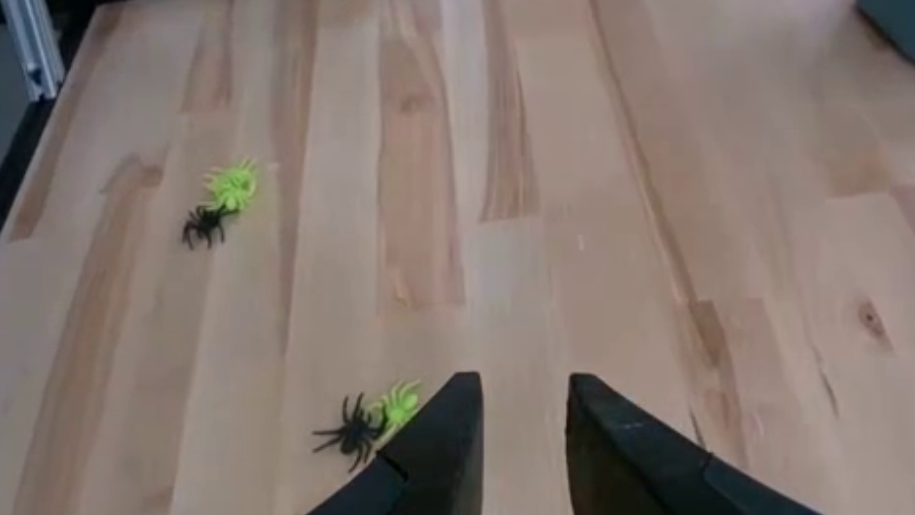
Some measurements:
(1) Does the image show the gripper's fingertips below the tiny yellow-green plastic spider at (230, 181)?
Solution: yes
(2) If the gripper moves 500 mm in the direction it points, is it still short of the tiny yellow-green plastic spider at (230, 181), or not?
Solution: no
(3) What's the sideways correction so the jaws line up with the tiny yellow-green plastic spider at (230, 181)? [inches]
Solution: 6.0 in to the left
